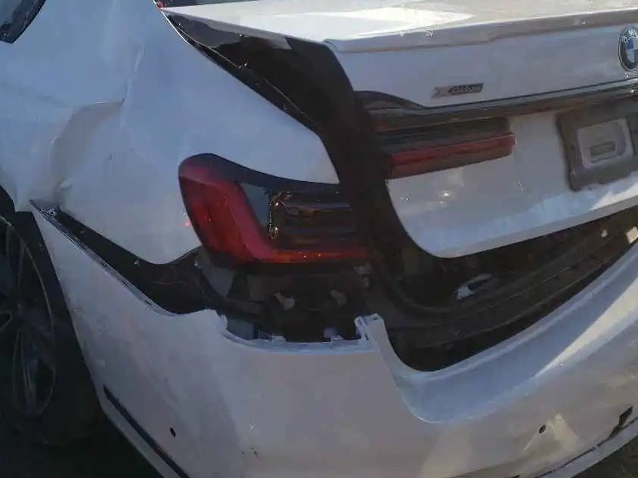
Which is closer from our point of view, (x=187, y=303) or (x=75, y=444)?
(x=187, y=303)

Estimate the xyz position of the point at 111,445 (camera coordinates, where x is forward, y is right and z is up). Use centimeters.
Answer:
(285, -61, -60)

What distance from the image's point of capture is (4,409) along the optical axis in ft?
9.66

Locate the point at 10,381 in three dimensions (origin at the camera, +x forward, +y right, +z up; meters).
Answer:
(2.84, -0.91, -0.42)

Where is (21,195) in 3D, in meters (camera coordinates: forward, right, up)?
(2.44, -0.76, 0.11)

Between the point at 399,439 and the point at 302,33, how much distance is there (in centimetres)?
83

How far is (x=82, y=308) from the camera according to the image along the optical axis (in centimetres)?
234

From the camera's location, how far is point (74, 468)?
2.76 m

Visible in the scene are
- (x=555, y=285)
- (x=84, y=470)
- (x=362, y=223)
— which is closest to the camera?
(x=362, y=223)

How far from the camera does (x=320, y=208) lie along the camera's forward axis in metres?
1.91

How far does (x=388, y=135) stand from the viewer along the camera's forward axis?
1.90 m

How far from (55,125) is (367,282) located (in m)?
0.89

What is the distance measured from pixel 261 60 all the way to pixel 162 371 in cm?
69

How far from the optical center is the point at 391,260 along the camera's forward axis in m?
2.00

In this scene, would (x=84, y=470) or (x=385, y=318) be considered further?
(x=84, y=470)

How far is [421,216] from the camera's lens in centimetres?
194

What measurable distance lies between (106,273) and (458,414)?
0.82m

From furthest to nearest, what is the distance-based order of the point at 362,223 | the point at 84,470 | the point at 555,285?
1. the point at 84,470
2. the point at 555,285
3. the point at 362,223

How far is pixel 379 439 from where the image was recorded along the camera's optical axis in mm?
1954

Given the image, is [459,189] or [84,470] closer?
[459,189]

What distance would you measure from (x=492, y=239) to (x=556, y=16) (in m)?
0.52

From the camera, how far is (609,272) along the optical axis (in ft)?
7.86

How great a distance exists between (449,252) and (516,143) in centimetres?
30
